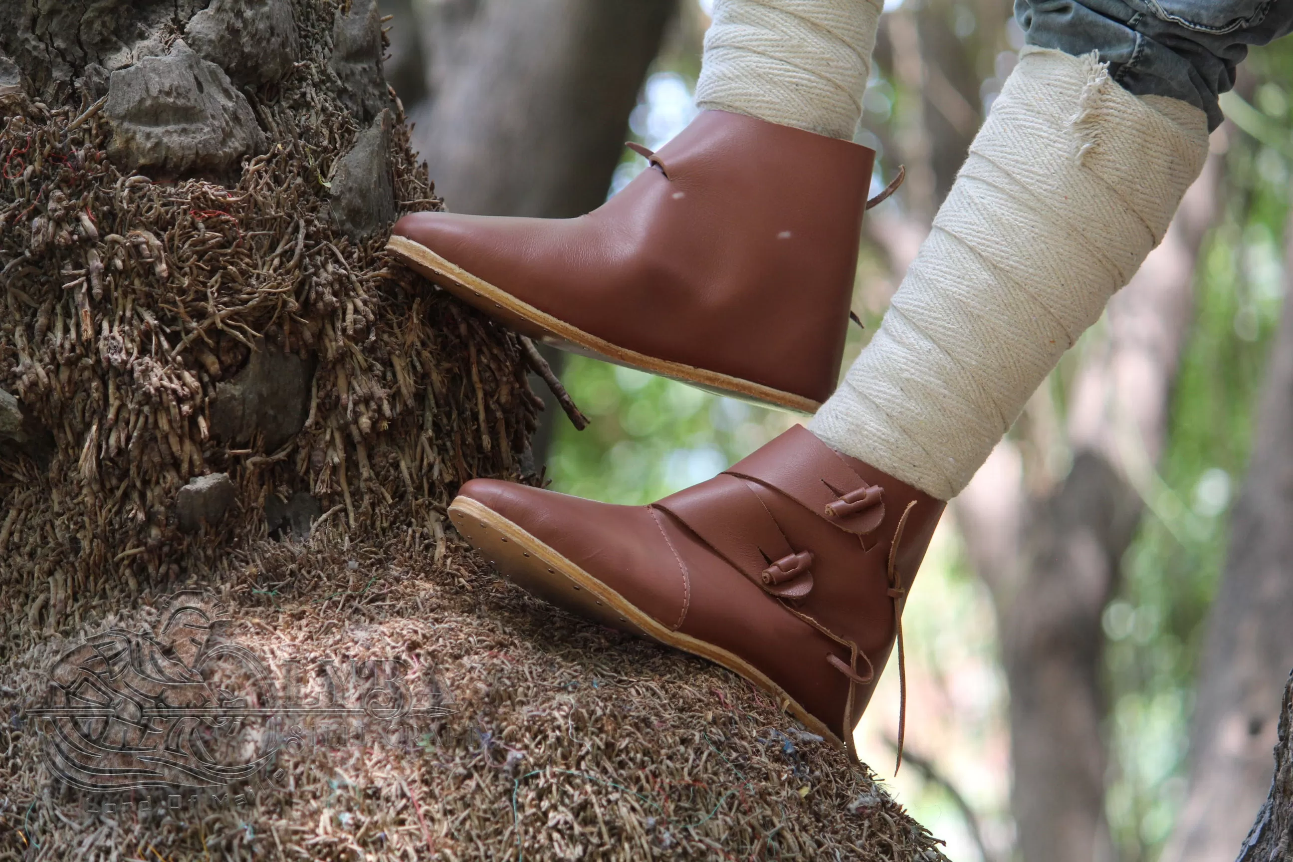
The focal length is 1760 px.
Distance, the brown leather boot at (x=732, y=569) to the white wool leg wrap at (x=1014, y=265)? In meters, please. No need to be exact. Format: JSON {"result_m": 0.24}
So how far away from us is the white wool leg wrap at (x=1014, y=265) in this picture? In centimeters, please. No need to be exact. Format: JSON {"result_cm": 103}
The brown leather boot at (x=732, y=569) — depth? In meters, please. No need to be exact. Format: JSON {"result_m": 1.03}
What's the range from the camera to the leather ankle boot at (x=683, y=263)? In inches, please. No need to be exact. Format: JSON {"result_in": 43}
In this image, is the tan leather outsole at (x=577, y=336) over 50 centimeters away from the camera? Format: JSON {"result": true}
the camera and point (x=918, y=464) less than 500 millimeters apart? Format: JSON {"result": false}
